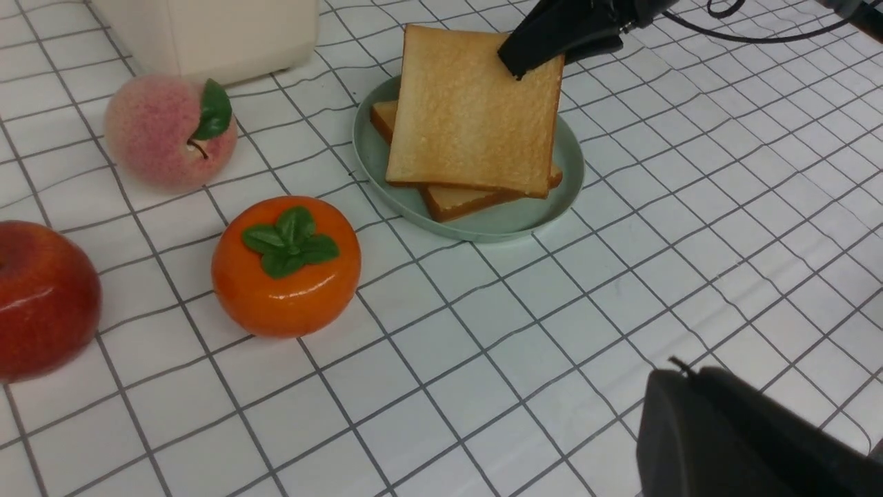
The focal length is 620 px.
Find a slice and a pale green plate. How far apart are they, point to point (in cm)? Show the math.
Slice: at (477, 116), depth ≈ 45.3 cm
Pale green plate: at (507, 221), depth ≈ 47.8 cm
Difference in the image plane ≈ 7.9 cm
Depth difference = 47.8 - 45.3 = 2.5 cm
Total distance = √(difference in the image plane² + depth difference²) = √(7.9² + 2.5²) = 8.3 cm
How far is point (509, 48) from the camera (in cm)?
42.3
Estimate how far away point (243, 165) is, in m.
0.466
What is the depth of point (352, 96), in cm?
54.8
